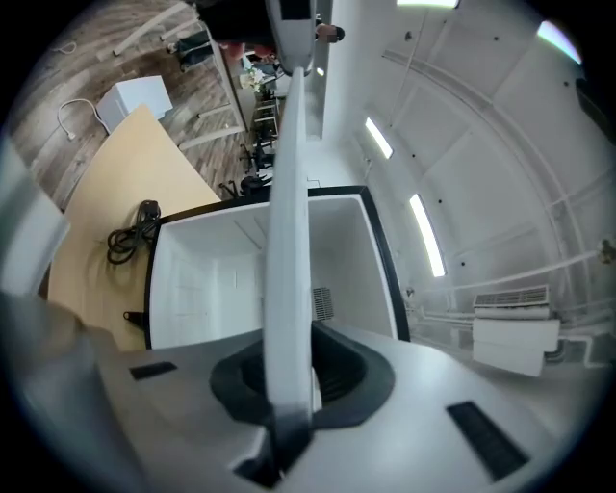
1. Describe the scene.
A wide fisheye view, turned sideways, shows a gripper with a long, flat white piece in front of an open white container with a dark rim. The container sits by a light wooden tabletop with a coiled black cable on it. Behind are a wood-look floor, furniture and a white ceiling with bright lights.
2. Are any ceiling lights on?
Yes, several ceiling lights are on.
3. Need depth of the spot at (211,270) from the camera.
The depth is 38 centimeters.
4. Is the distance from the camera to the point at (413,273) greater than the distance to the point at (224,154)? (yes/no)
Yes.
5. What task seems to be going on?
Handling a flat white panel at an open container
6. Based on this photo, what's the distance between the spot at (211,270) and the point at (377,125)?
I get 429 centimeters.
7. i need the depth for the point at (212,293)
It's about 37 centimeters away.
